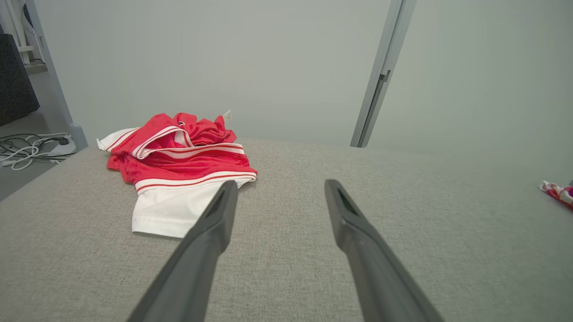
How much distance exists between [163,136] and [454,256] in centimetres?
40.5

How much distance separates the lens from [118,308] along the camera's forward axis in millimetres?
165

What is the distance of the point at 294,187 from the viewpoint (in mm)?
309

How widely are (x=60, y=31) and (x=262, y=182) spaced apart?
30.48 inches

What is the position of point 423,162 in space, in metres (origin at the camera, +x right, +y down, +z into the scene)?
(0.280, -0.020, 0.443)

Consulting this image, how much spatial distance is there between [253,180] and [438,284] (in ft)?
0.76

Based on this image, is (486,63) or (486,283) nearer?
(486,283)

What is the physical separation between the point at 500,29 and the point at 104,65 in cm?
117.2

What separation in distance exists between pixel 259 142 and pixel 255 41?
1.120 feet

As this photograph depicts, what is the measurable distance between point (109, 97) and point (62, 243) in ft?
2.17

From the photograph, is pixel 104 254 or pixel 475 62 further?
pixel 475 62

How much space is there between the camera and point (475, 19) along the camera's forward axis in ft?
1.92

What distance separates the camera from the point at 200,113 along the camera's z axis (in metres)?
0.71

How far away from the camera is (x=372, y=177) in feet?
1.17

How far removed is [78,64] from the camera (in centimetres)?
62.0

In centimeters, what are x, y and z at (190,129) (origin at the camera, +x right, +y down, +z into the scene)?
(-16.5, -7.3, 37.8)

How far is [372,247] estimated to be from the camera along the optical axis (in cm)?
6.9

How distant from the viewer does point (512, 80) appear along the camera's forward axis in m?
0.67

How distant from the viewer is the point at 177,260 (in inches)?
2.53

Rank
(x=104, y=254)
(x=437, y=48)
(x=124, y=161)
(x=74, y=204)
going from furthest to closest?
(x=437, y=48)
(x=124, y=161)
(x=74, y=204)
(x=104, y=254)

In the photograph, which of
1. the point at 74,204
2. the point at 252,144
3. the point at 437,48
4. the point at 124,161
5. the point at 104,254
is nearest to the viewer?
the point at 104,254

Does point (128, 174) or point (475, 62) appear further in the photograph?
point (475, 62)

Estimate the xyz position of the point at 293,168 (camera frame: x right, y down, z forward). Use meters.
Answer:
(0.011, -0.006, 0.355)
